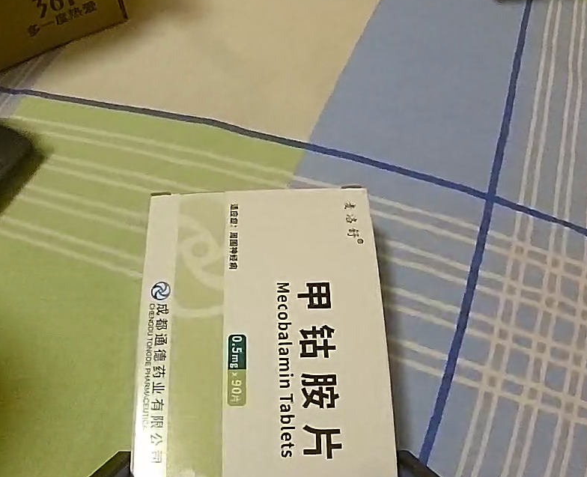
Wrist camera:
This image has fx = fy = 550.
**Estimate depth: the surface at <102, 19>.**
~0.267 m.

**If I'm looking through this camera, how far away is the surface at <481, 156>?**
~0.220 m.

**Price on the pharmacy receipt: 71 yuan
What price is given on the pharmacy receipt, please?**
71 yuan

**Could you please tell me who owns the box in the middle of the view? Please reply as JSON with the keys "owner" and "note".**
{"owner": null, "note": "I can't tell who owns it from the photo."}

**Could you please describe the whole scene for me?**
A white and green box of Mecobalamin Tablets lies on a checked cloth in green, blue and beige. Part of a brown box with dark printing shows in the top left corner, and a dark object is partly visible at the left edge. The dark tips of the gripper appear at the bottom, on either side of the medicine box.

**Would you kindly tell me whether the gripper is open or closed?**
The gripper is open, with its two tips spread apart.

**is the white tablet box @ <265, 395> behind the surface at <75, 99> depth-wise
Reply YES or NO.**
NO.

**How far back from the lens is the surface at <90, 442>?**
~0.166 m.

